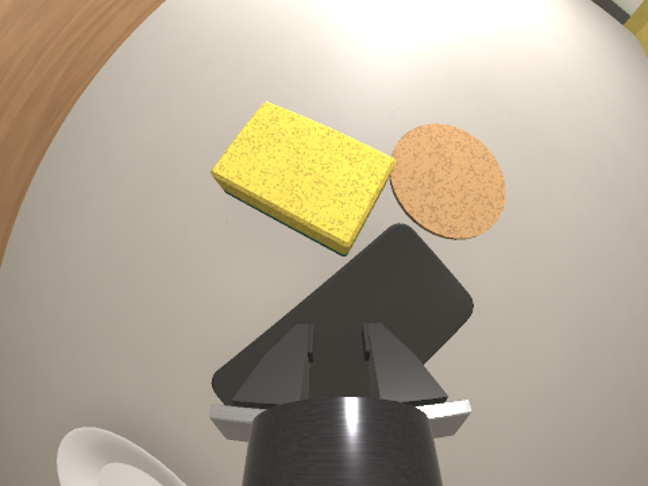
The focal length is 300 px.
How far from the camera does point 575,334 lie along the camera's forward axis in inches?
6.24

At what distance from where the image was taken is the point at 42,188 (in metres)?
0.191

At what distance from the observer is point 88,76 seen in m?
0.332

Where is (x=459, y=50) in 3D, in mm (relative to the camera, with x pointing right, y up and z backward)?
(125, 181, -219)

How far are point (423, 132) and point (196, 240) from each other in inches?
6.62

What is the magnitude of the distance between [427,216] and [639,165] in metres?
0.307

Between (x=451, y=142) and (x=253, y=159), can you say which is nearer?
(x=253, y=159)

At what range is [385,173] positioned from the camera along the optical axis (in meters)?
0.155

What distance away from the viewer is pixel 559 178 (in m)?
0.187

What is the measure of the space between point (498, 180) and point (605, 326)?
15.6cm

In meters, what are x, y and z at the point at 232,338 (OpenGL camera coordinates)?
(-0.054, -0.056, -0.164)

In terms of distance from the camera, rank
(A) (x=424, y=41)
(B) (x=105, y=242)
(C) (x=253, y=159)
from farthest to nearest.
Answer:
(A) (x=424, y=41)
(B) (x=105, y=242)
(C) (x=253, y=159)

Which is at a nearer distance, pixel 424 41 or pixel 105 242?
pixel 105 242

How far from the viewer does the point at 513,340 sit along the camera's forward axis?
160 mm

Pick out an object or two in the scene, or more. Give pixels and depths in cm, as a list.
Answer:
- sponge [304,176]: 15.5 cm
- coaster [447,181]: 18.1 cm
- phone [357,297]: 16.1 cm

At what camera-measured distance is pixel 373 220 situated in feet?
0.589

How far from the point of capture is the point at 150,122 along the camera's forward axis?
0.660ft

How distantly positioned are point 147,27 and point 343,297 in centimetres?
35.8
